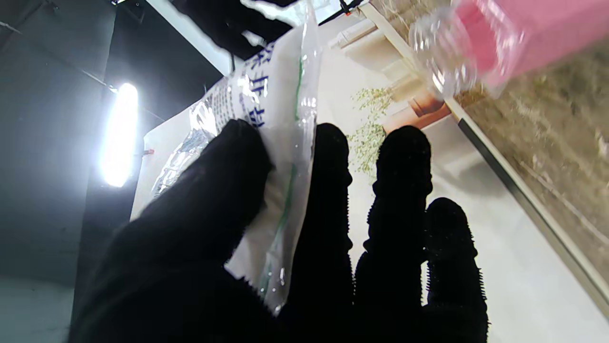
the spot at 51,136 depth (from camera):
2349 millimetres
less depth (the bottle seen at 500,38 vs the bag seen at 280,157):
the bag
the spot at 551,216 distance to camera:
391 millimetres
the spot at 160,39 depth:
3234 millimetres
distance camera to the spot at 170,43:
3309 millimetres
